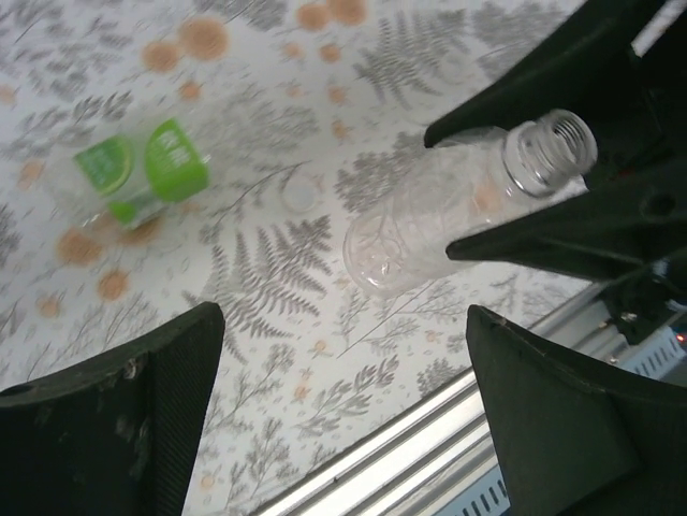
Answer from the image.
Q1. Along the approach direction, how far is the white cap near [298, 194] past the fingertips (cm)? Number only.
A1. 20.6

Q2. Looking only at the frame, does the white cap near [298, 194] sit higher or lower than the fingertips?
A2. Higher

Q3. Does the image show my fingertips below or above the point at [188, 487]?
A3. Above

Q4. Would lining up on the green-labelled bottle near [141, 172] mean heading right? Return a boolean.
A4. False

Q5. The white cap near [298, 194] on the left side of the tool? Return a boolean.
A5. True

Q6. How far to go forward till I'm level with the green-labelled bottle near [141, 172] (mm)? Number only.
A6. 148

